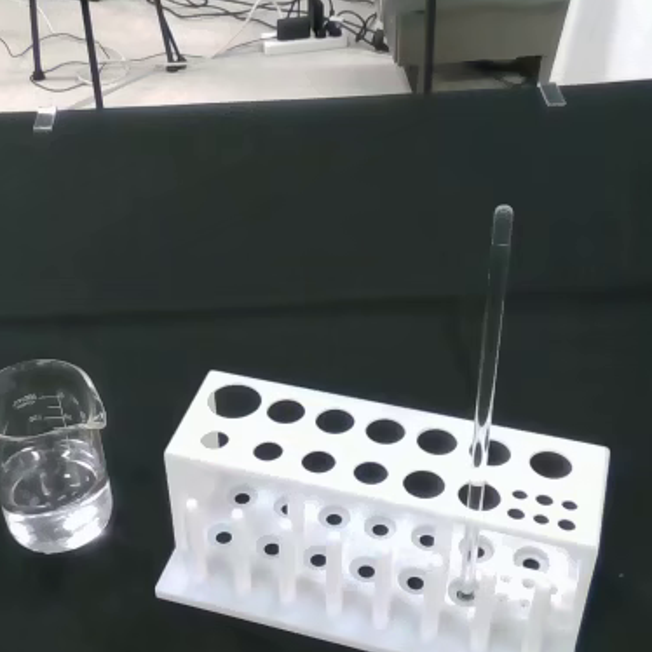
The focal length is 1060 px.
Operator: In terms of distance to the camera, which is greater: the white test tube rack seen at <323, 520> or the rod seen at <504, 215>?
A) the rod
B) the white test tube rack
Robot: B
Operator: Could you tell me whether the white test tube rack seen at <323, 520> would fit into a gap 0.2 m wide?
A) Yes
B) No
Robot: A
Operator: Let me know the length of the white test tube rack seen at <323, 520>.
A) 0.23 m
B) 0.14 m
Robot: A
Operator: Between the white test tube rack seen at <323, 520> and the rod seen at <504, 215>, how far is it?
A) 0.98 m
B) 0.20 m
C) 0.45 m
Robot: B
